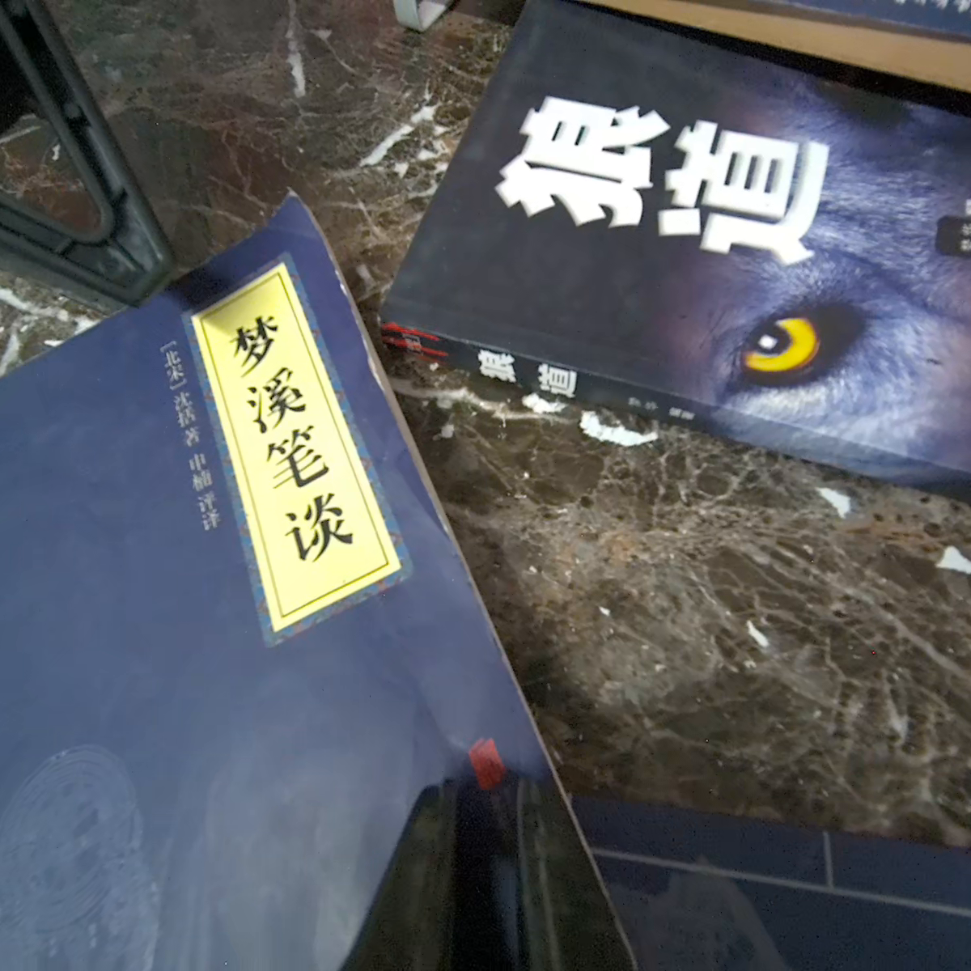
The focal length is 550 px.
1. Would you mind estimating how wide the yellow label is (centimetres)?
around 3.0 centimeters
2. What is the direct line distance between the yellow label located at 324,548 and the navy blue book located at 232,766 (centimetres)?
around 4.4 centimeters
